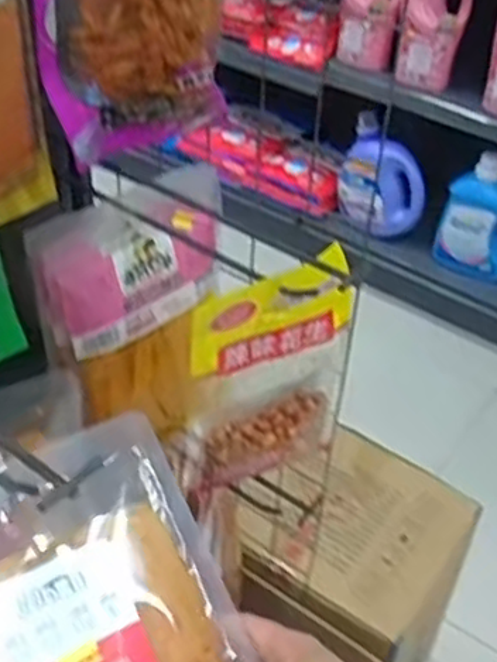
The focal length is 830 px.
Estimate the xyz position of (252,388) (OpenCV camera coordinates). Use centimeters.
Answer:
(0.3, 4.6, 66.6)

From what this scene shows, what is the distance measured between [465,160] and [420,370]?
1.693 feet

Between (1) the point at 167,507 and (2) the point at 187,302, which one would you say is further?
(2) the point at 187,302

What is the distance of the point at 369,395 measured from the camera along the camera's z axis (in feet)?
6.755

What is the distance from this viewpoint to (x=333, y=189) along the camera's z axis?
2042 mm

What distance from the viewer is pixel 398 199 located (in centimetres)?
197.2

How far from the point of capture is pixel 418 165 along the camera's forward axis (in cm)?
191.1

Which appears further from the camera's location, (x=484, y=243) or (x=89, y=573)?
(x=484, y=243)

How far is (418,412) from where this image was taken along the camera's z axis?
203.2 centimetres

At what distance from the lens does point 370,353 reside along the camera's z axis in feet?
6.740

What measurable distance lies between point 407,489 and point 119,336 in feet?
1.948

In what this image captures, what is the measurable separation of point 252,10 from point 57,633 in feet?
6.057

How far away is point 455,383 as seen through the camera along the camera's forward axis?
1990mm

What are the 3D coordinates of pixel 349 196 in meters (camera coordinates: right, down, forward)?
(0.248, -0.329, 2.029)

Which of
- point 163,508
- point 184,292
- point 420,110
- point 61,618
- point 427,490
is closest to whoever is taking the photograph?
point 61,618

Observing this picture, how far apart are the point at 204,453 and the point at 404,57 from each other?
132.3 centimetres

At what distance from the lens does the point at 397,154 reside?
1.919 metres

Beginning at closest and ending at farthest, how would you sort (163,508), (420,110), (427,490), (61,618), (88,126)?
1. (61,618)
2. (163,508)
3. (88,126)
4. (427,490)
5. (420,110)

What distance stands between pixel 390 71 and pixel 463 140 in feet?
0.759

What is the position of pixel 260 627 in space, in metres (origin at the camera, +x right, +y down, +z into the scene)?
(0.007, 0.167, 0.473)

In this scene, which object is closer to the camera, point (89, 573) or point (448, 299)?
point (89, 573)

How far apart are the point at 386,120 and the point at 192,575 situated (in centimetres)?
159.5

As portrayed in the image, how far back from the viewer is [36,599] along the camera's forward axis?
0.436m
